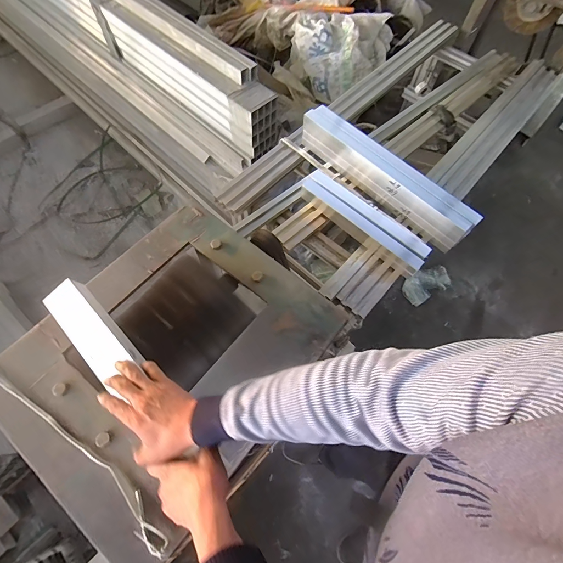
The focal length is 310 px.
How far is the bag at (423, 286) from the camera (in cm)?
157.4
